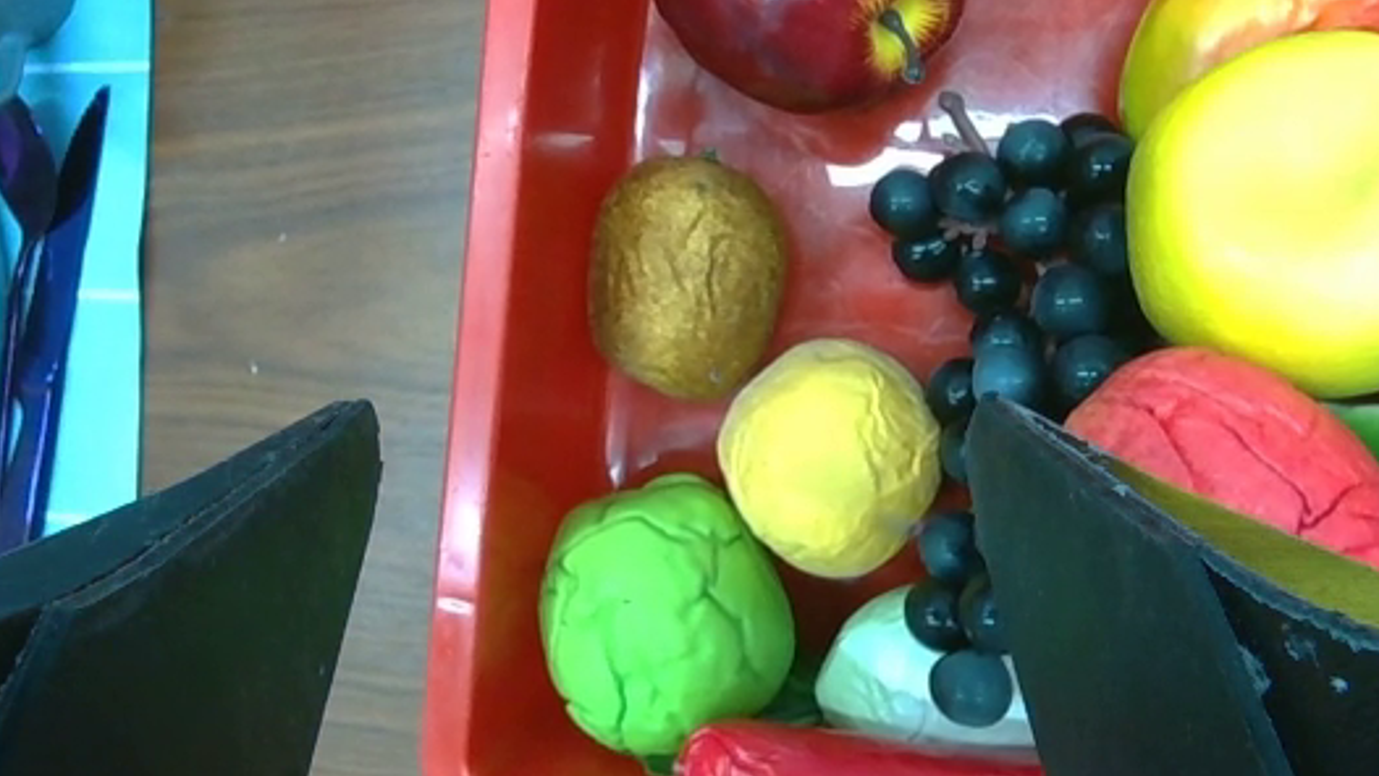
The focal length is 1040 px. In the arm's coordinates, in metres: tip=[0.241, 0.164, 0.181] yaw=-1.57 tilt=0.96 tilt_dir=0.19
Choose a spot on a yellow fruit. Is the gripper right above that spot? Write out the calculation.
Yellow fruit: pixel (829, 439)
Spot straight below the gripper: (790, 395)
Gap right in the image ≈ 0.010 m
Gap up in the image ≈ -0.010 m
Image right, in the arm's axes = (cos(yaw), sin(yaw)) = (cos(-1.57), sin(-1.57)) = (0.001, -1.000)
Image up, in the arm's axes = (-sin(yaw), cos(yaw)) = (1.000, 0.001)
Move = gap right * image right + gap up * image up = 0.010 * (0.001, -1.000) + (-0.010) * (1.000, 0.001) = (-0.010, -0.010) m
Goal = tip + move = (0.241, 0.164) + (-0.010, -0.010) = (0.231, 0.154) m
Distance to move = sqrt((-0.010)^2 + (-0.010)^2) = 0.014 m
Lined up (within 0.02 m)? 0.014 < 0.02, so yes
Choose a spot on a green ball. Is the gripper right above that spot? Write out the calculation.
Green ball: pixel (667, 612)
Spot straight below the gripper: (790, 395)
Gap right in the image ≈ -0.030 m
Gap up in the image ≈ -0.053 m
Image right, in the arm's axes = (cos(yaw), sin(yaw)) = (cos(-1.57), sin(-1.57)) = (0.001, -1.000)
Image up, in the arm's axes = (-sin(yaw), cos(yaw)) = (1.000, 0.001)
Move = gap right * image right + gap up * image up = -0.030 * (0.001, -1.000) + (-0.053) * (1.000, 0.001) = (-0.053, 0.030) m
Goal = tip + move = (0.241, 0.164) + (-0.053, 0.030) = (0.188, 0.194) m
Distance to move = sqrt((-0.053)^2 + 0.030^2) = 0.061 m
Lined up (within 0.02 m)? 0.061 >= 0.02, so no
